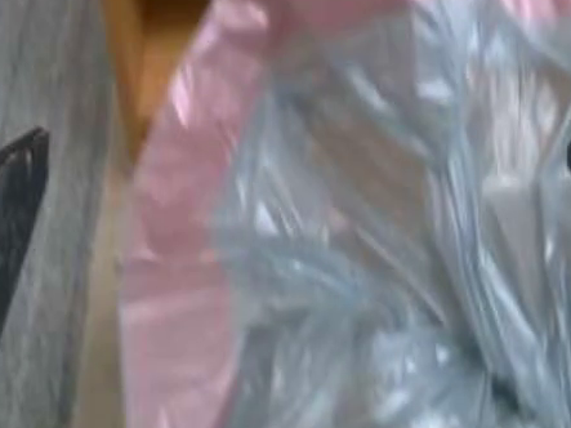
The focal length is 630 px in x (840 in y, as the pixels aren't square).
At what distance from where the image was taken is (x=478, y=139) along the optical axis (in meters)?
0.203

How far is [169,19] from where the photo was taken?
22.04 inches

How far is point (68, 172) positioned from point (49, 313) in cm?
11.1

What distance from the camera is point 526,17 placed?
8.16 inches

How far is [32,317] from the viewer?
505 millimetres

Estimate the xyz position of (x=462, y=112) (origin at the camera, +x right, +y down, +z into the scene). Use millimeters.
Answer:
(56, -24, 203)

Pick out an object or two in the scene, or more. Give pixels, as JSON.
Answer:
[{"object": "bag", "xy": [429, 289]}]

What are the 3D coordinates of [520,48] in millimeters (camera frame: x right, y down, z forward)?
(76, -41, 206)

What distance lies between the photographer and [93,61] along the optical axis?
2.091 ft

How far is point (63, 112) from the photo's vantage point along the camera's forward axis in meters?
0.603

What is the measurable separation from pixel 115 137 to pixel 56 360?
0.567ft

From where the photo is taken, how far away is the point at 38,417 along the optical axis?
1.537 ft

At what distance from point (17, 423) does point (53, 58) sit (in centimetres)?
29.4

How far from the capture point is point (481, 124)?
20.3cm
